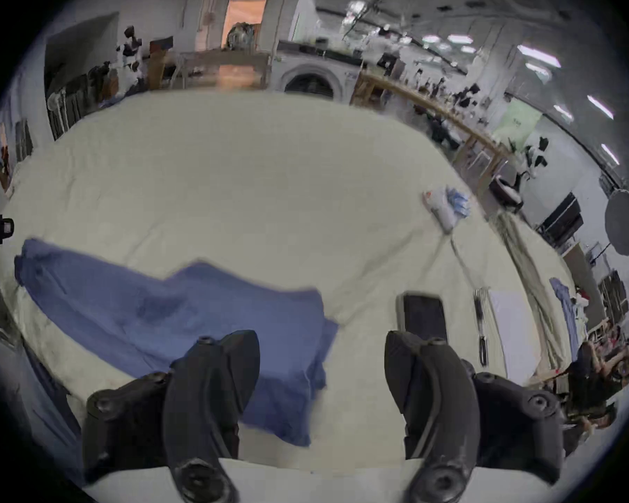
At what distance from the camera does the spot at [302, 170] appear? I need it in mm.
Approximately 378mm
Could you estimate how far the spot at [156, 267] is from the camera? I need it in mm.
Approximately 214mm
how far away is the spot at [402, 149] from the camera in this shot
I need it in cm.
Approximately 59cm
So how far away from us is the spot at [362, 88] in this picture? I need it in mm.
Approximately 1078mm
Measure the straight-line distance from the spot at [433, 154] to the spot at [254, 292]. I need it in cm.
Approximately 87cm
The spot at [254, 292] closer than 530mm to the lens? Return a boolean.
True
